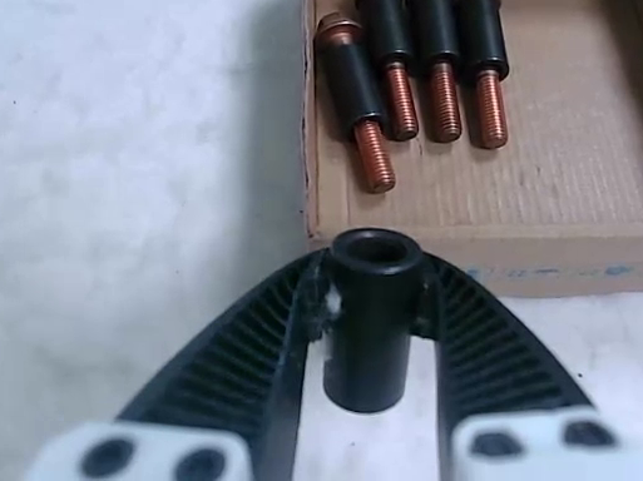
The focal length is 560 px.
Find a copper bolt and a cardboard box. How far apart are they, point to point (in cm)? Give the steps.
Copper bolt: at (489, 87), depth ≈ 21.7 cm
Cardboard box: at (637, 179), depth ≈ 21.4 cm
Offset across the image ≈ 6.6 cm
Depth offset = 21.7 - 21.4 = 0.3 cm
Distance = √(offset across the image² + depth offset²) = √(6.6² + 0.3²) = 6.6 cm
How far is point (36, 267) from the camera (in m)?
0.18
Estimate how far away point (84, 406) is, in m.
0.16
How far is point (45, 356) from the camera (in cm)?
16.9
